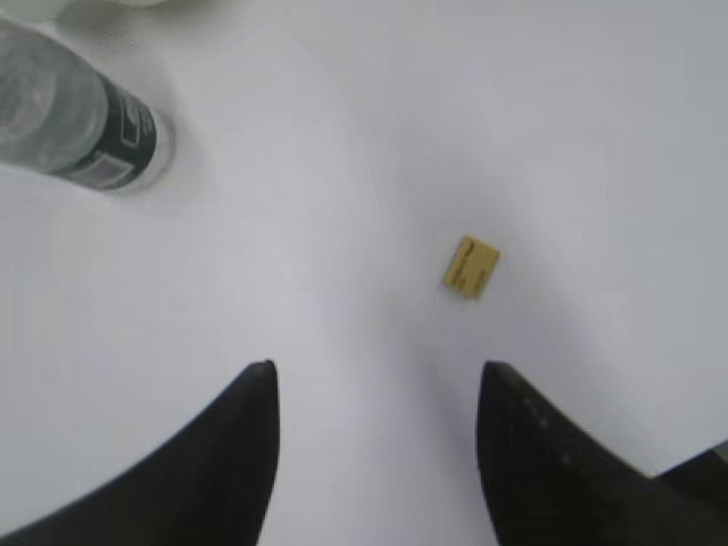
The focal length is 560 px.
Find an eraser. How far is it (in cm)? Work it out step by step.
Location: (471, 266)
Endpoints: (452, 258), (489, 277)
Apparent span = √((489 − 452)² + (277 − 258)²) = 42 px
Physical span ≈ 2.3 cm
Depth = focal length × physical span ÷ apparent span = 560 × 2.3 ÷ 42 = 30.7 cm
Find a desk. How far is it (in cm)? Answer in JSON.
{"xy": [340, 170], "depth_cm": 32.5}
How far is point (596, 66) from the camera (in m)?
0.324
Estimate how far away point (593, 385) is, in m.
0.314
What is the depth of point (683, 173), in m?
0.320
